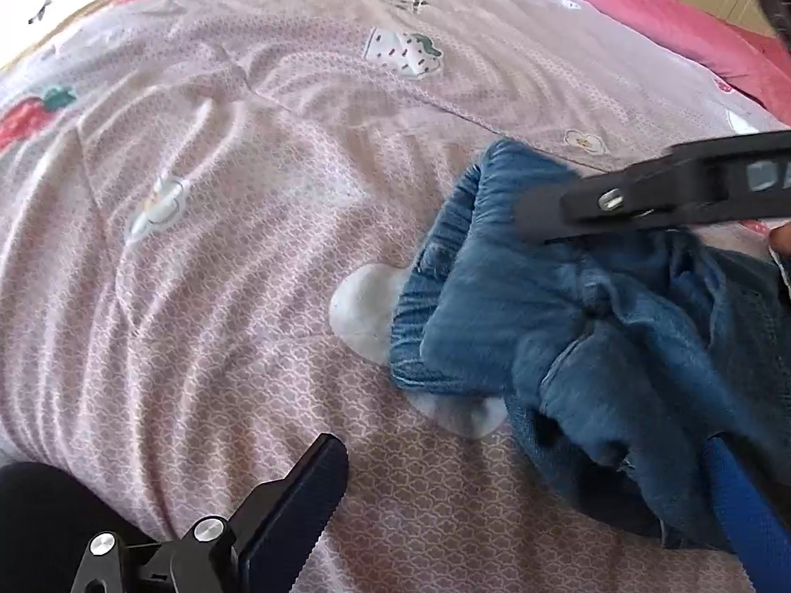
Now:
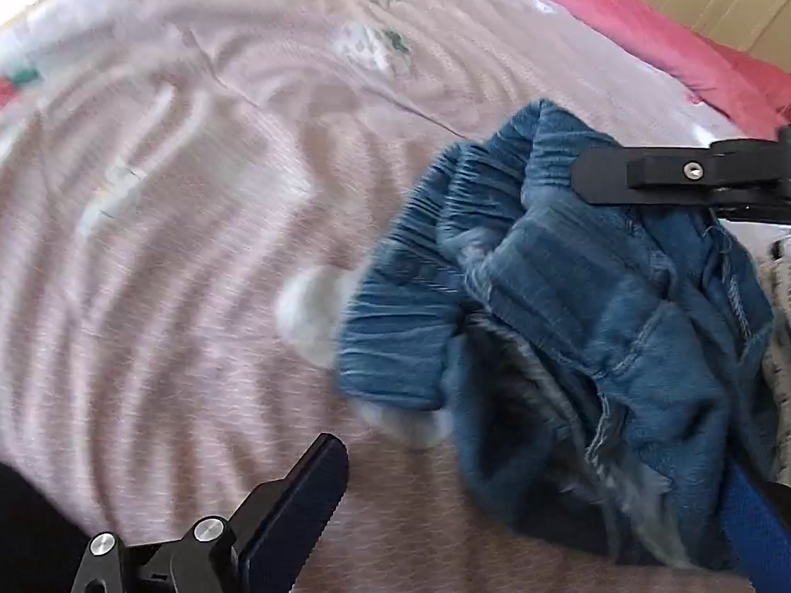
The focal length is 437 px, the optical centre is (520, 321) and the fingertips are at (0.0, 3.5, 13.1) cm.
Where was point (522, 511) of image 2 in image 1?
[579, 494]
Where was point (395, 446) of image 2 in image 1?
[449, 435]
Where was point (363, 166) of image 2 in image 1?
[407, 168]
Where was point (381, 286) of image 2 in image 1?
[423, 286]
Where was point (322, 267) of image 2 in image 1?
[373, 266]
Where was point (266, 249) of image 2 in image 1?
[315, 250]
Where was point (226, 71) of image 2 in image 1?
[261, 83]
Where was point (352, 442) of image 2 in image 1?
[407, 433]
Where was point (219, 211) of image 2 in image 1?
[267, 215]
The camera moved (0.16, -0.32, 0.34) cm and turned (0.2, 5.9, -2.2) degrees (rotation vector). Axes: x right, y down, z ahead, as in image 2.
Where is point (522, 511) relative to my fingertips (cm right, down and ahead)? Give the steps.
Same point in image 1: (579, 494)
Lens distortion: too large to triangulate
Estimated depth: about 12.3 cm
Right of the camera: about 0.0 cm
Down from the camera: about 5.7 cm
From the fingertips = (right, down, depth) - fingertips = (0.0, 5.7, 12.3) - (0.0, 3.5, 13.1) = (0.0, 2.2, -0.8) cm
Between the fingers? no
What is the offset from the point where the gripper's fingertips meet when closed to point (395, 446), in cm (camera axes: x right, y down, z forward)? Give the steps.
Same point in image 1: (449, 435)
Lens distortion: too large to triangulate
Estimated depth: about 12.3 cm
Right of the camera: about -3.8 cm
Down from the camera: about 3.7 cm
From the fingertips = (right, down, depth) - fingertips = (-3.8, 3.7, 12.3) - (0.0, 3.5, 13.1) = (-3.8, 0.2, -0.8) cm
Between the fingers? maybe
